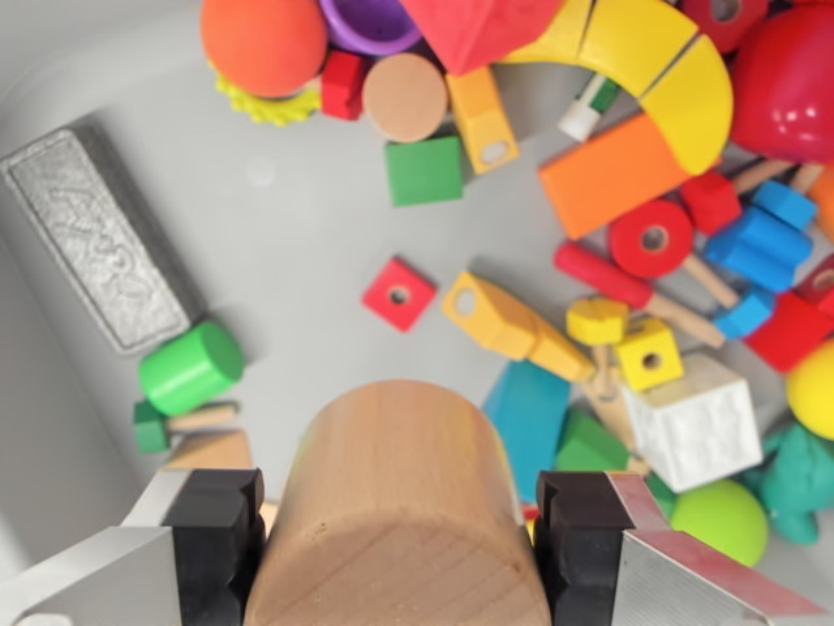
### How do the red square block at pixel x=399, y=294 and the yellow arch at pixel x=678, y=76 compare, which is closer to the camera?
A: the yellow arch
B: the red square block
A

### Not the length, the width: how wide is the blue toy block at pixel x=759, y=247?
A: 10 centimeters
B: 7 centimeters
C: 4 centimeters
C

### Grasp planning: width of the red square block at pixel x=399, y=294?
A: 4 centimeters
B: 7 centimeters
A

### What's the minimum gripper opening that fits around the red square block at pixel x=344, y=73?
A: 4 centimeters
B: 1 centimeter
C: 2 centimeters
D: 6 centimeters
C

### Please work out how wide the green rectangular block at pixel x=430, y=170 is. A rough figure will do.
4 centimeters

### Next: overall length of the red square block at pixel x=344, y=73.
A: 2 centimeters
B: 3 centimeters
B

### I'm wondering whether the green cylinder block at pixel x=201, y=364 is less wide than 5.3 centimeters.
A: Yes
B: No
A

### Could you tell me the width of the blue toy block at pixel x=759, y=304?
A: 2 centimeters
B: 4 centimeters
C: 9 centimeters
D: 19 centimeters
A

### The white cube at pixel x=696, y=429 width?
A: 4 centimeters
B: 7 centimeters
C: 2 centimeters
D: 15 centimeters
B

